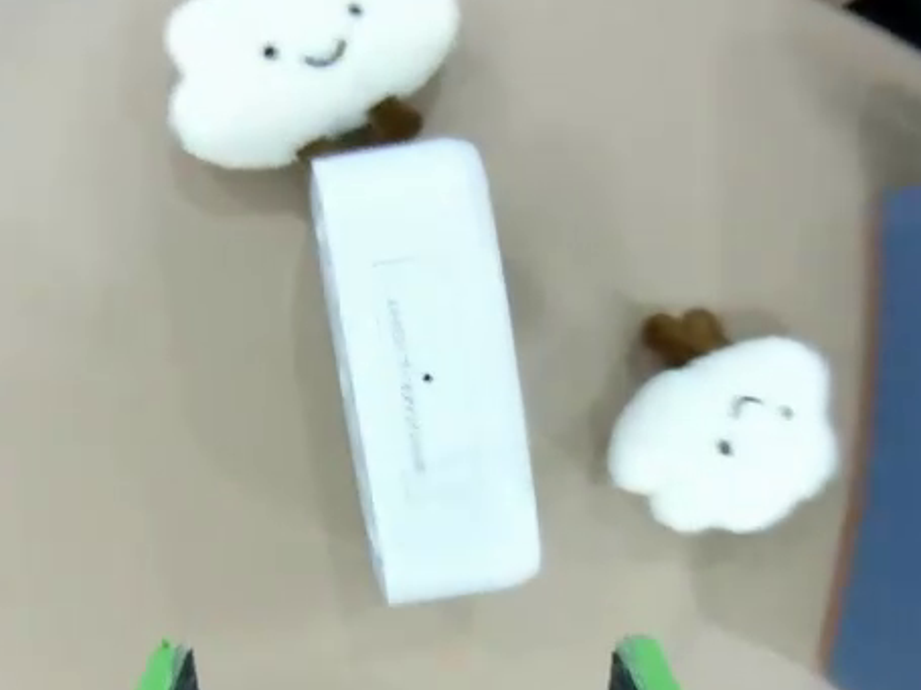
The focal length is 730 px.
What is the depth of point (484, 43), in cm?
25.6
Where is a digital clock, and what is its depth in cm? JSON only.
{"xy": [424, 395], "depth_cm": 19.8}
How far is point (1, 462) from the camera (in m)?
0.252
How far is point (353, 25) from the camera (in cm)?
21.2
